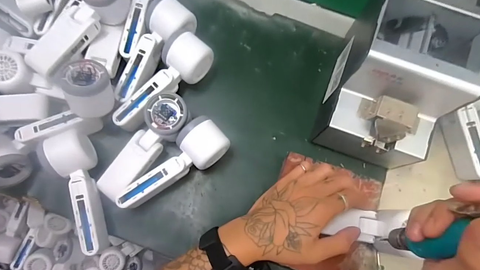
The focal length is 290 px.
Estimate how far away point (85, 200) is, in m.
0.360
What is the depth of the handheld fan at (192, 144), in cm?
39.0
